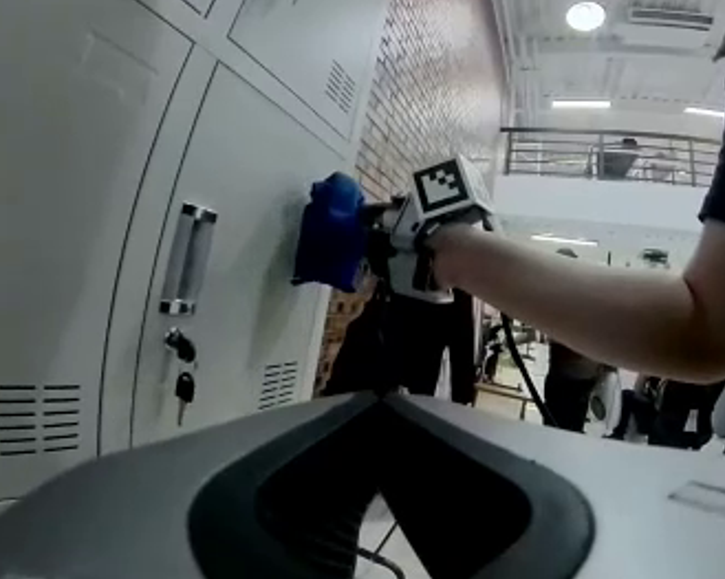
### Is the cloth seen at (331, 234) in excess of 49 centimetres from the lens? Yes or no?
No

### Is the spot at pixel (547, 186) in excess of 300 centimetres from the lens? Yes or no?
Yes

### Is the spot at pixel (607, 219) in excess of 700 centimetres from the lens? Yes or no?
No

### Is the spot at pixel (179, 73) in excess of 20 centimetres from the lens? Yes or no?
Yes

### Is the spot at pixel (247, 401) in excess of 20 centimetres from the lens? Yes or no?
Yes

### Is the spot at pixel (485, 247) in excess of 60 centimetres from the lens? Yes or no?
No

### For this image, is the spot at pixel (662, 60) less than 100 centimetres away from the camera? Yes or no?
No

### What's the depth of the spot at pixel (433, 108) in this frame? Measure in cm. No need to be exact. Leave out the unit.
206

